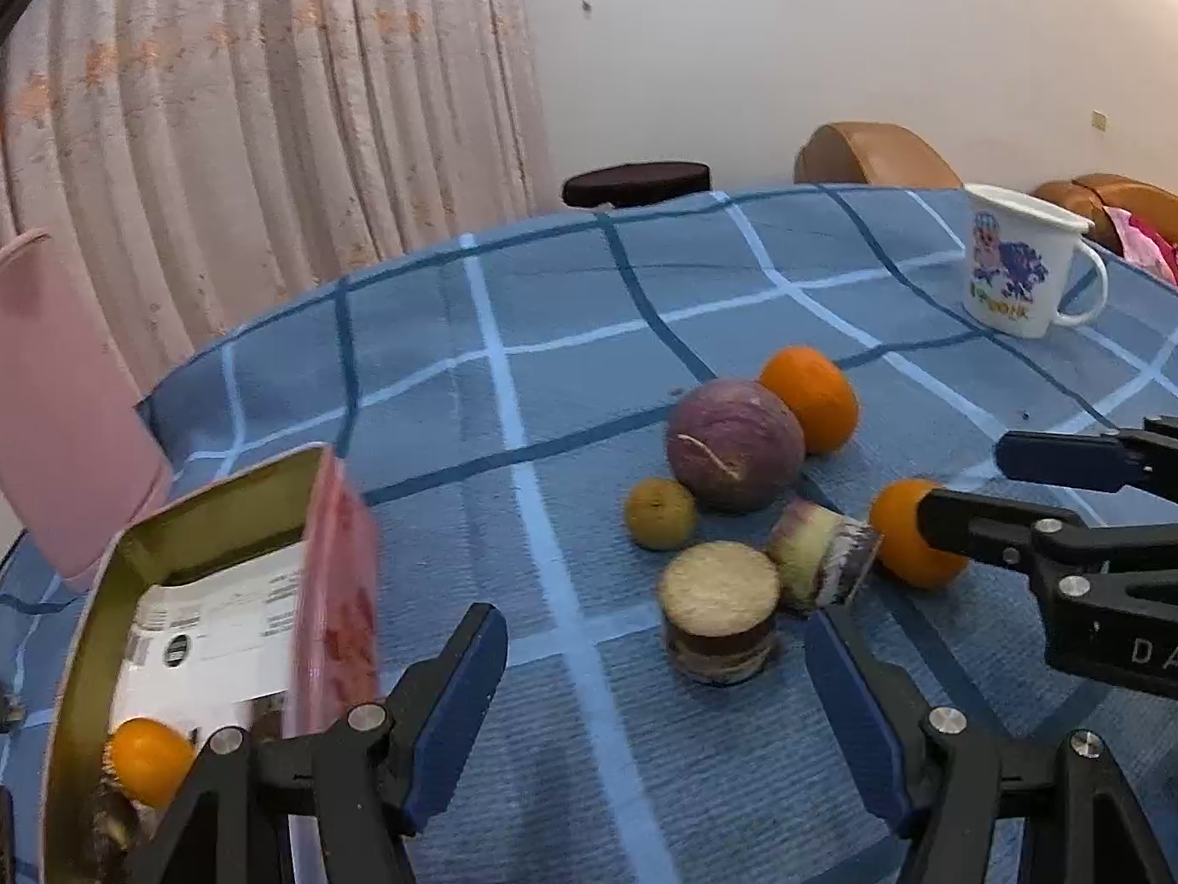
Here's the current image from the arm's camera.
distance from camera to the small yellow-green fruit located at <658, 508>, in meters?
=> 0.179 meters
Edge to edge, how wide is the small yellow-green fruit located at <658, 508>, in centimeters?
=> 2.5 centimeters
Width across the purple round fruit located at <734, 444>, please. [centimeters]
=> 4.7 centimeters
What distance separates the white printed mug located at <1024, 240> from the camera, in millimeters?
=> 255 millimeters
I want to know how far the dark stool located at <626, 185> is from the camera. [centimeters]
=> 177.3 centimeters
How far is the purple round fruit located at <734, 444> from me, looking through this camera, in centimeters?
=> 17.1 centimeters
